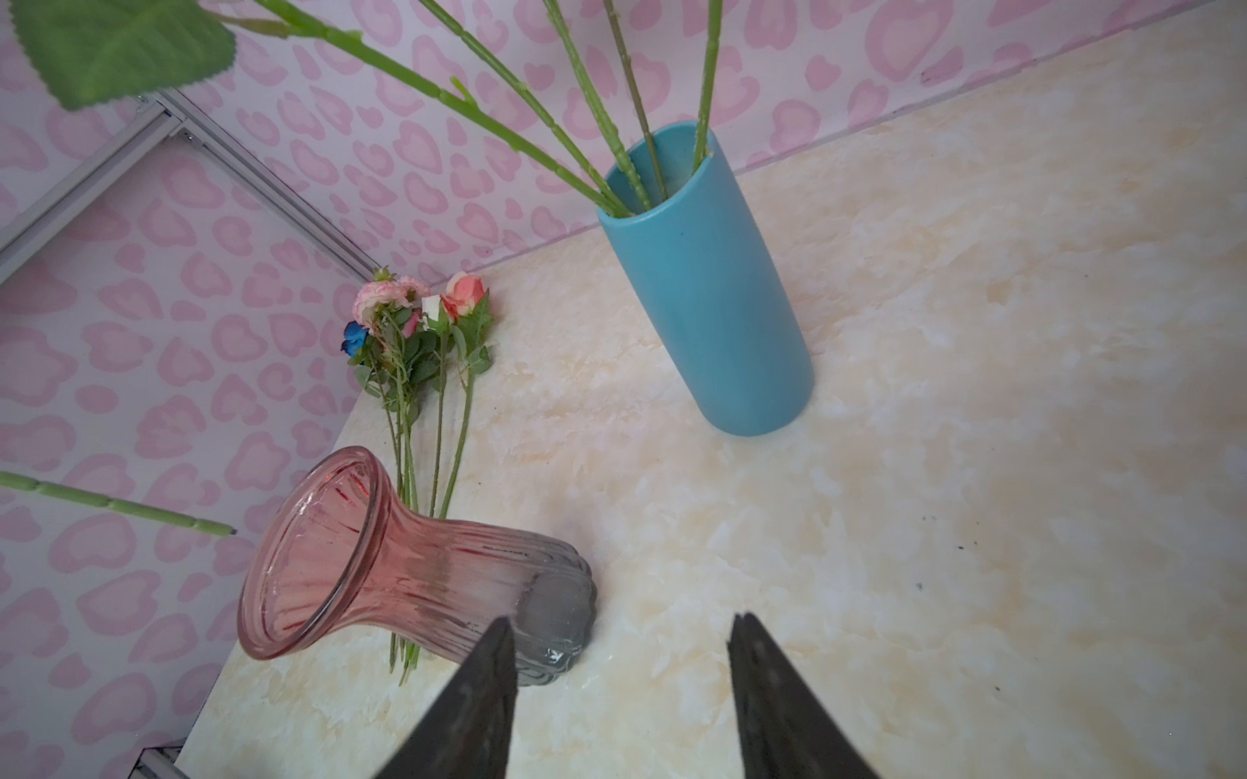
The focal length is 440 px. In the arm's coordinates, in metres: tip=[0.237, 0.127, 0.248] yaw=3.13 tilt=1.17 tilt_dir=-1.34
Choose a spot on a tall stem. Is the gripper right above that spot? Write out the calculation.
Tall stem: at (703, 131)
Going straight down, the gripper lands at: (811, 699)
Gap right in the picture ≈ 0.041 m, after correcting for the viewing angle (in raw pixels, the point is left of the landing spot)
Gap up in the picture ≈ 0.194 m
Picture right, in the arm's axes = (cos(yaw), sin(yaw)) = (cos(3.13), sin(3.13)) = (-1.000, 0.012)
Picture up, in the arm's axes = (-sin(yaw), cos(yaw)) = (-0.012, -1.000)
Move = gap right · picture right + gap up · picture up = 0.041 · (-1.000, 0.012) + 0.194 · (-0.012, -1.000) = (-0.043, -0.194) m
Target = tip + move = (0.237, 0.127) + (-0.043, -0.194) = (0.194, -0.067) m
Distance to move = √((-0.043)² + (-0.194)²) = 0.199 m
Lined up (within 0.02 m)? 0.199 ≥ 0.02, so no
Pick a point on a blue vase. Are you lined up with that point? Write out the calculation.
Blue vase: at (690, 250)
Going straight down, the gripper lands at: (811, 699)
Gap right in the picture ≈ 0.016 m, after correcting for the viewing angle (in raw pixels, the point is left of the landing spot)
Gap up in the picture ≈ 0.174 m
Picture right, in the arm's axes = (cos(yaw), sin(yaw)) = (cos(3.13), sin(3.13)) = (-1.000, 0.012)
Picture up, in the arm's axes = (-sin(yaw), cos(yaw)) = (-0.012, -1.000)
Move = gap right · picture right + gap up · picture up = 0.016 · (-1.000, 0.012) + 0.174 · (-0.012, -1.000) = (-0.018, -0.174) m
Target = tip + move = (0.237, 0.127) + (-0.018, -0.174) = (0.219, -0.047) m
Distance to move = √((-0.018)² + (-0.174)²) = 0.175 m
Lined up (within 0.02 m)? 0.175 ≥ 0.02, so no
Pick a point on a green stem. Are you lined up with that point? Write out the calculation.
Green stem: at (608, 128)
Going straight down, the gripper lands at: (811, 699)
Gap right in the picture ≈ -0.007 m
Gap up in the picture ≈ 0.237 m
Picture right, in the arm's axes = (cos(yaw), sin(yaw)) = (cos(3.13), sin(3.13)) = (-1.000, 0.012)
Picture up, in the arm's axes = (-sin(yaw), cos(yaw)) = (-0.012, -1.000)
Move = gap right · picture right + gap up · picture up = -0.007 · (-1.000, 0.012) + 0.237 · (-0.012, -1.000) = (0.004, -0.237) m
Target = tip + move = (0.237, 0.127) + (0.004, -0.237) = (0.241, -0.110) m
Distance to move = √(0.004² + (-0.237)²) = 0.237 m
Lined up (within 0.02 m)? 0.237 ≥ 0.02, so no
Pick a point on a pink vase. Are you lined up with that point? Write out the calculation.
Pink vase: at (357, 561)
Going straight down, the gripper lands at: (811, 699)
Gap right in the picture ≈ -0.149 m
Gap up in the picture ≈ 0.044 m
Picture right, in the arm's axes = (cos(yaw), sin(yaw)) = (cos(3.13), sin(3.13)) = (-1.000, 0.012)
Picture up, in the arm's axes = (-sin(yaw), cos(yaw)) = (-0.012, -1.000)
Move = gap right · picture right + gap up · picture up = -0.149 · (-1.000, 0.012) + 0.044 · (-0.012, -1.000) = (0.148, -0.046) m
Target = tip + move = (0.237, 0.127) + (0.148, -0.046) = (0.385, 0.081) m
Distance to move = √(0.148² + (-0.046)²) = 0.155 m
Lined up (within 0.02 m)? 0.155 ≥ 0.02, so no
